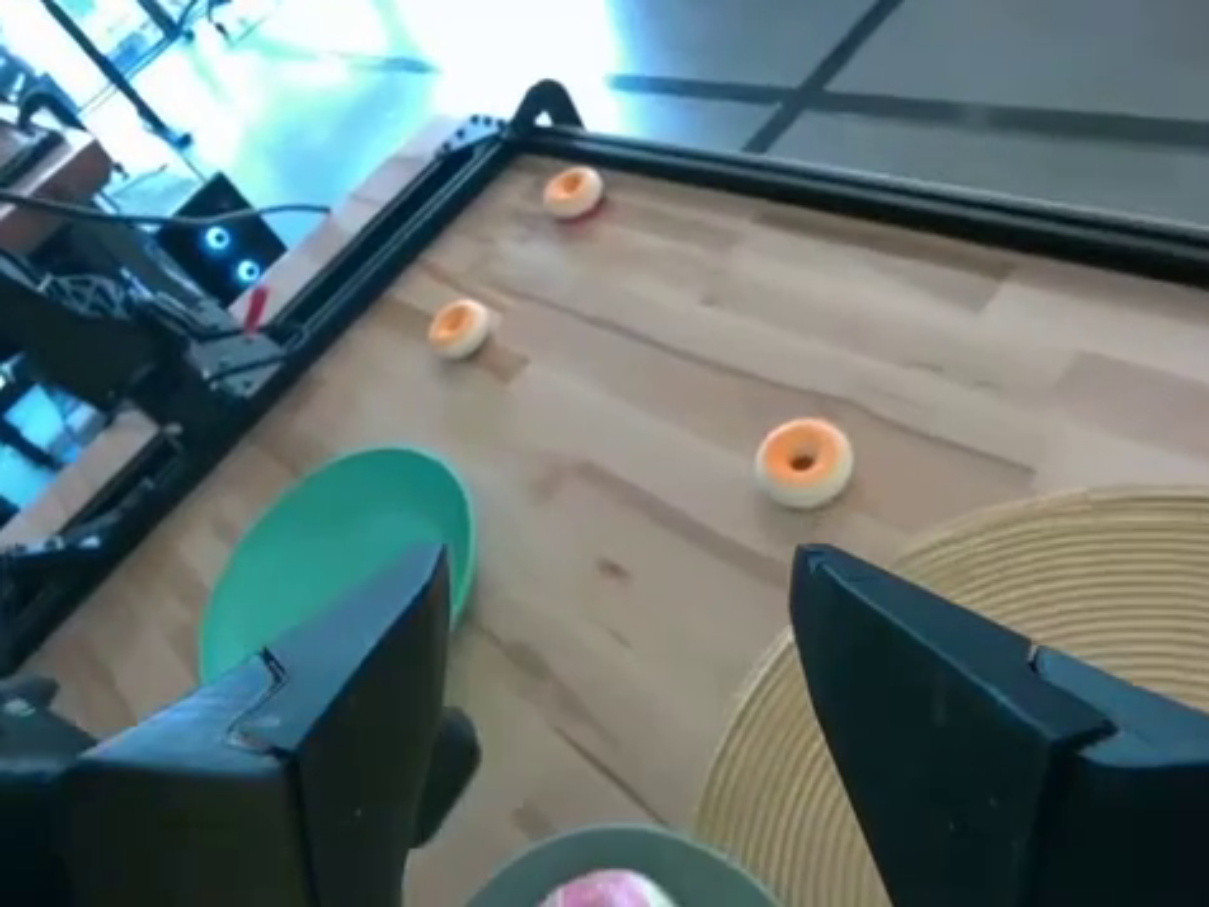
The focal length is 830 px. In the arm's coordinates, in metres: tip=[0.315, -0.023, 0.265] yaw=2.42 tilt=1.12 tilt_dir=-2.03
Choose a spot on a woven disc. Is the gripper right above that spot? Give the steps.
Woven disc: at (1174, 628)
Where the gripper would land: below the image
Offset right in the image ≈ 0.111 m
Offset up in the image ≈ 0.095 m
Image right, in the arm's axes = (cos(yaw), sin(yaw)) = (cos(2.42), sin(2.42)) = (-0.751, 0.661)
Image up, in the arm's axes = (-sin(yaw), cos(yaw)) = (-0.661, -0.751)
Move = offset right * image right + offset up * image up = 0.111 * (-0.751, 0.661) + 0.095 * (-0.661, -0.751) = (-0.146, 0.002) m
New position = tip + move = (0.315, -0.023) + (-0.146, 0.002) = (0.169, -0.021) m
Distance to move = sqrt((-0.146)^2 + 0.002^2) = 0.146 m
Lined up (within 0.02 m)? 0.146 >= 0.02, so no
